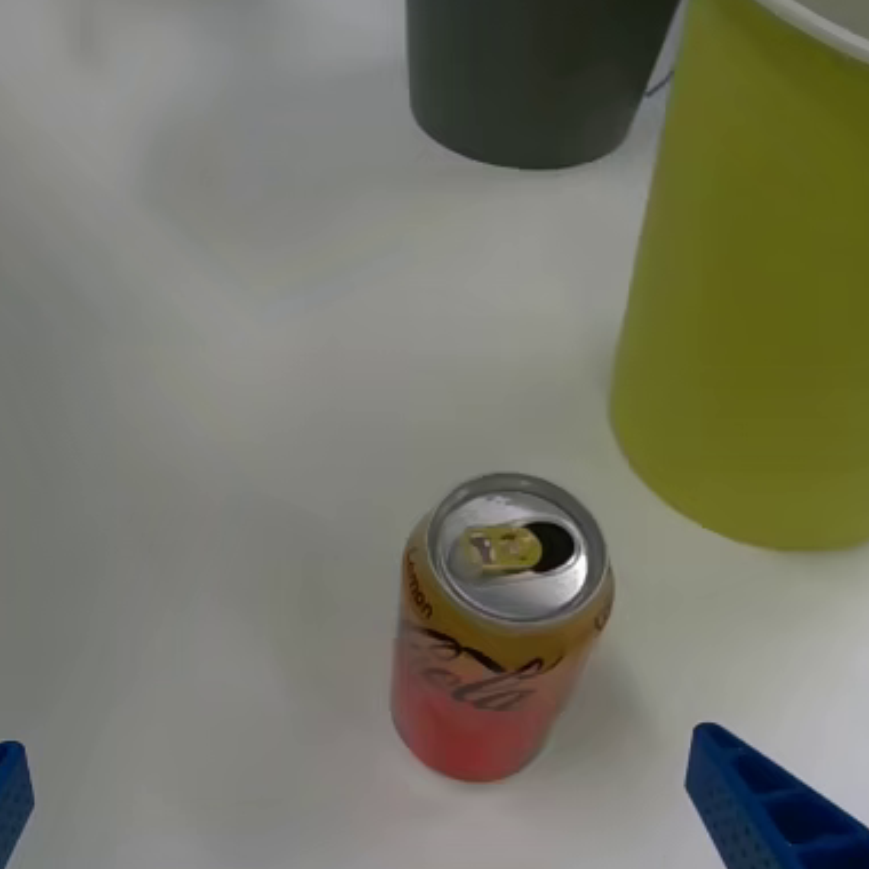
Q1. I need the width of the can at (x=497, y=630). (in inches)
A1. 2.4 inches.

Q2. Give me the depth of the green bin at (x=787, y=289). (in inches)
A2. 12.2 inches.

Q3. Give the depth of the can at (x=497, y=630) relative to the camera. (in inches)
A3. 10.1 inches.

